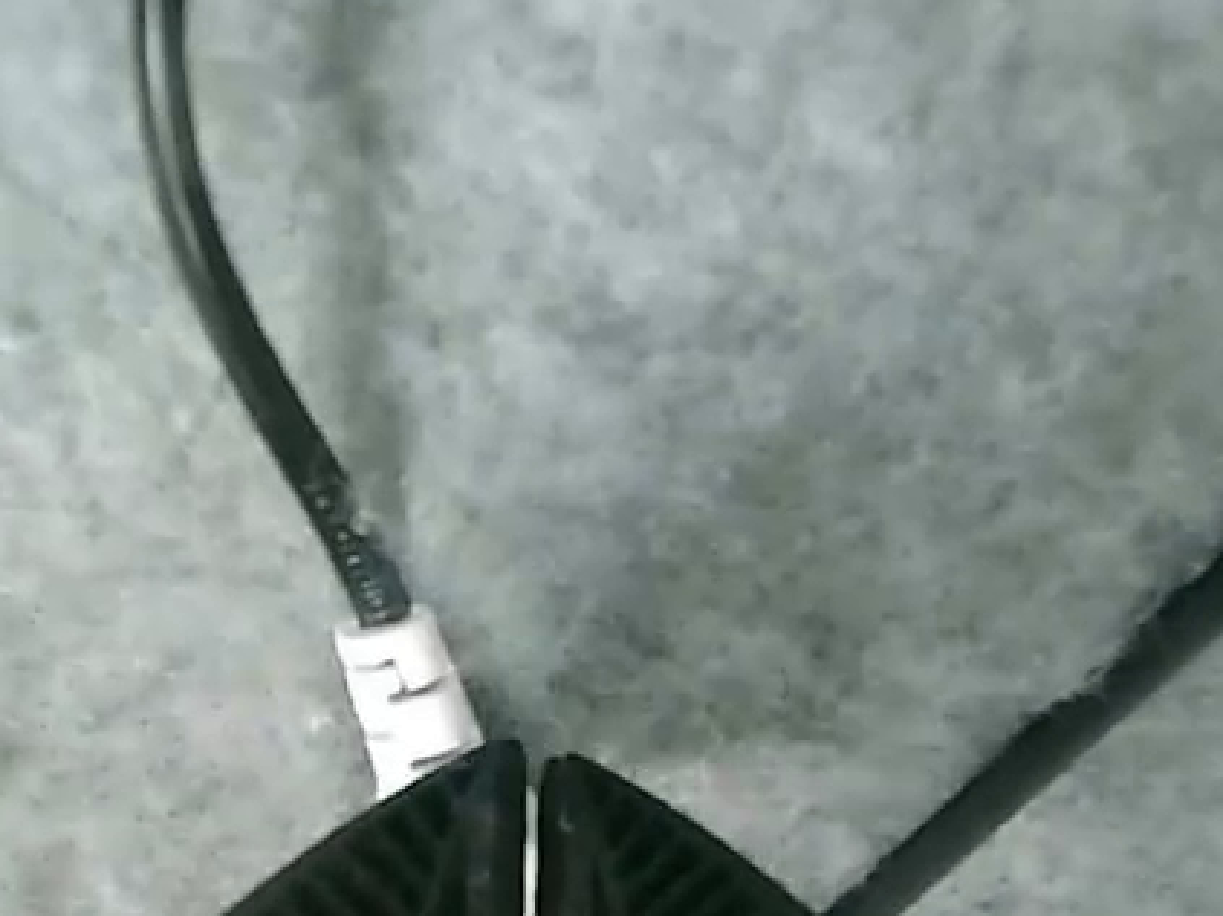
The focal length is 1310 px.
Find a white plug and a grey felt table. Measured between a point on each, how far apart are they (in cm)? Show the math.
White plug: at (403, 694), depth ~ 13.0 cm
Grey felt table: at (978, 232), depth ~ 11.3 cm
Difference across the image ~ 6.6 cm
Depth difference = 13.0 - 11.3 = 1.7 cm
Straight-line distance = sqrt(difference across the image**2 + depth difference**2) = sqrt(6.6**2 + 1.7**2) = 6.8 cm
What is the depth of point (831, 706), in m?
0.134
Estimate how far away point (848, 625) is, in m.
0.130
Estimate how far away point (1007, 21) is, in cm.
10.5
